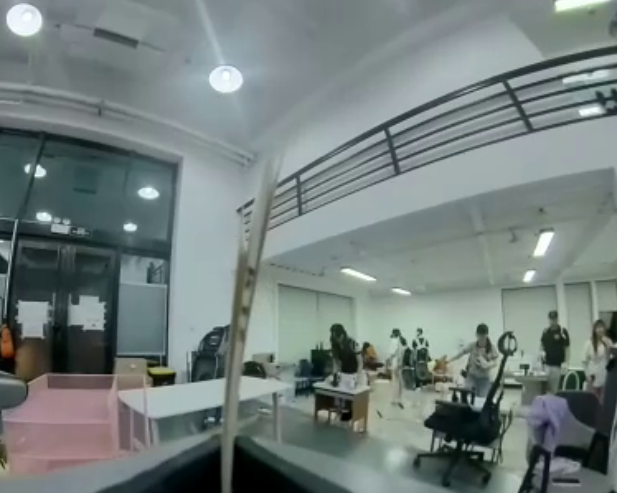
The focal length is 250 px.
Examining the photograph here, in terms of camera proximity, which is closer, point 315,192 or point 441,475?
point 441,475

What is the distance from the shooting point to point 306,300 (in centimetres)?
603.7

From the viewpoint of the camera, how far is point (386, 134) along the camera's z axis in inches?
128.20

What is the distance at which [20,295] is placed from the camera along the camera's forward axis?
198.1 cm

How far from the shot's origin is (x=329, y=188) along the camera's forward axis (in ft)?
12.321

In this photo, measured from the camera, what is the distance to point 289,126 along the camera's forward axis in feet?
15.024

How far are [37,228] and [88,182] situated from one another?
1198 millimetres

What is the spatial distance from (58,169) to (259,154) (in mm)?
3831

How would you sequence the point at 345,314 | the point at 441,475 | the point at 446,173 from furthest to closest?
the point at 345,314 → the point at 446,173 → the point at 441,475

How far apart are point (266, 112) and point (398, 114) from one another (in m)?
2.396

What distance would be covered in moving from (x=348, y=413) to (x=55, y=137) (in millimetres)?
6357

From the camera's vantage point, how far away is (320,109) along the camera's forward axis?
4.267m

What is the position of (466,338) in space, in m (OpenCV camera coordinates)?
(3.799, 1.904, 5.412)

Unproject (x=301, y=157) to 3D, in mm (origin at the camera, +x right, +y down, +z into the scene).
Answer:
(-87, -1510, 4336)

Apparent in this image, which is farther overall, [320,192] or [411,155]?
[320,192]

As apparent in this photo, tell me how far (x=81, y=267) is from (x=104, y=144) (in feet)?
7.832

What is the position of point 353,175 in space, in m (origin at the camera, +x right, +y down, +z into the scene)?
(0.621, -0.958, 3.530)

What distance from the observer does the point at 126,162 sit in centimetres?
385.5

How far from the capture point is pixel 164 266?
154.05 inches

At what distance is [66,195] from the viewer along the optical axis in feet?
9.534

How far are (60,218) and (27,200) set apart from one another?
0.652 m

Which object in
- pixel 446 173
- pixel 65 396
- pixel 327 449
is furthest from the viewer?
pixel 446 173

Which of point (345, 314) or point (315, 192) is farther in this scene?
point (345, 314)
